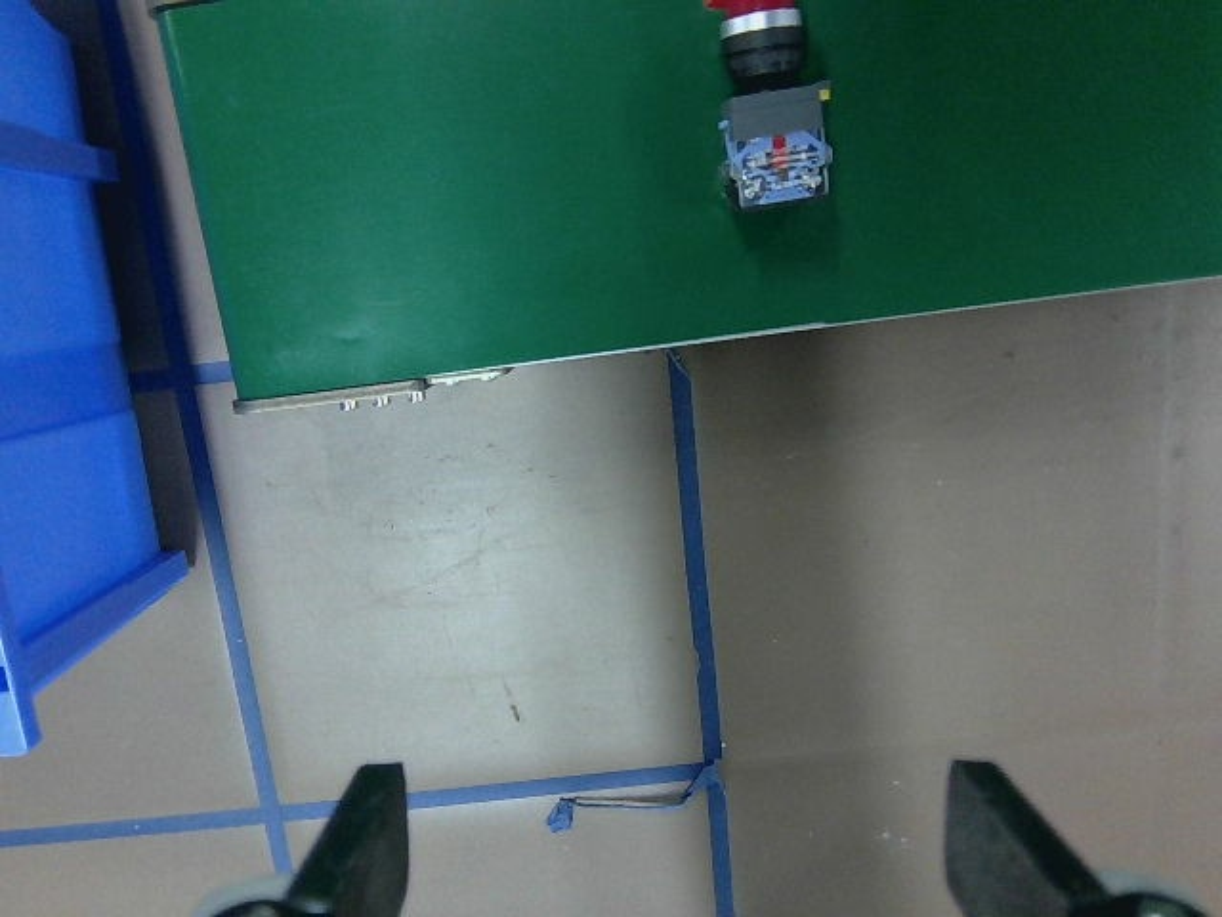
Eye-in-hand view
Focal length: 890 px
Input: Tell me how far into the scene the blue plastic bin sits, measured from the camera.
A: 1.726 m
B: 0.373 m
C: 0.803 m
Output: B
